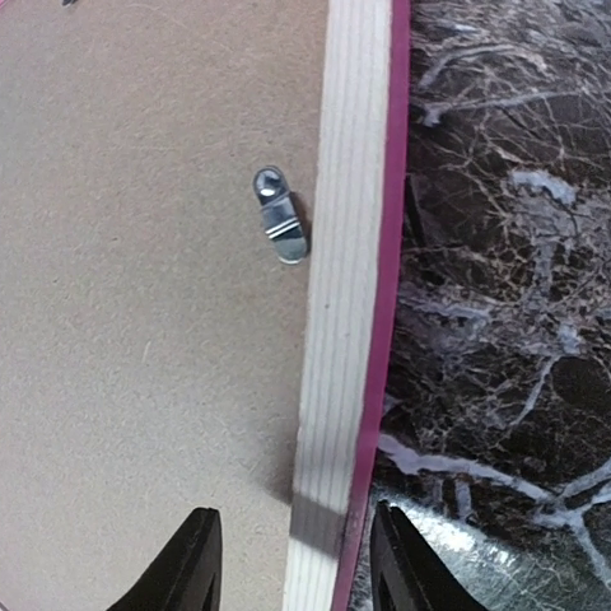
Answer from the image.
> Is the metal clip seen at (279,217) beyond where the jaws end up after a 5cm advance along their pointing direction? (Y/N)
N.
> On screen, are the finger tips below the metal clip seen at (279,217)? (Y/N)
Y.
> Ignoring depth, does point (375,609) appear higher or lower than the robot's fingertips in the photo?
Lower.
